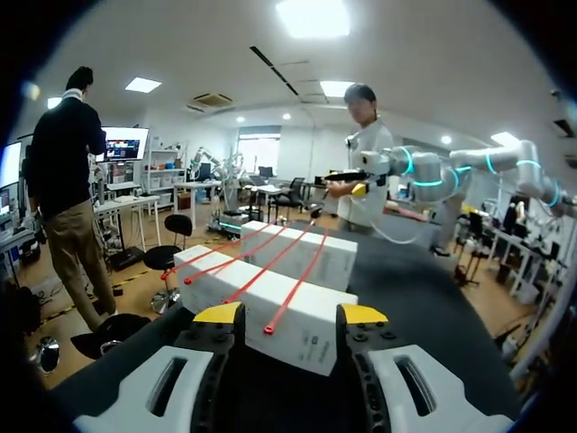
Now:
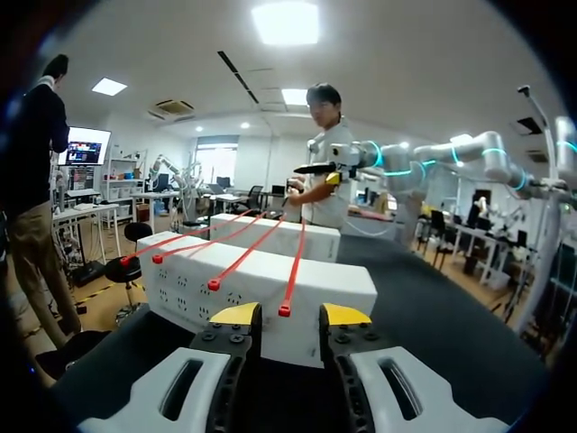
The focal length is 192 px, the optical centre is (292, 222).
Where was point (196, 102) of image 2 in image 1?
[235, 94]
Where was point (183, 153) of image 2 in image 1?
[225, 143]
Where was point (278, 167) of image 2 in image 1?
[321, 157]
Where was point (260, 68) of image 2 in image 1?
[295, 61]
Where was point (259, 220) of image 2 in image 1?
[285, 230]
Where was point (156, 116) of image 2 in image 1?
[195, 109]
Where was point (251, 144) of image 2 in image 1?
[293, 135]
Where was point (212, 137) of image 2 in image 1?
[254, 127]
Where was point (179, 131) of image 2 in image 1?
[220, 122]
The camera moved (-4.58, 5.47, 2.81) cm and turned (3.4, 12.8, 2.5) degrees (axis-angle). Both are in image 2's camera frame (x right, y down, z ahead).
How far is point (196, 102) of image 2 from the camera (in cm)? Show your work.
Same point in image 1: (235, 94)
Lens distortion: too large to triangulate
Estimated depth ~ 289.2 cm
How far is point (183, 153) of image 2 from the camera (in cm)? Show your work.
Same point in image 1: (225, 143)
Lens distortion: too large to triangulate
Estimated depth ~ 508.3 cm
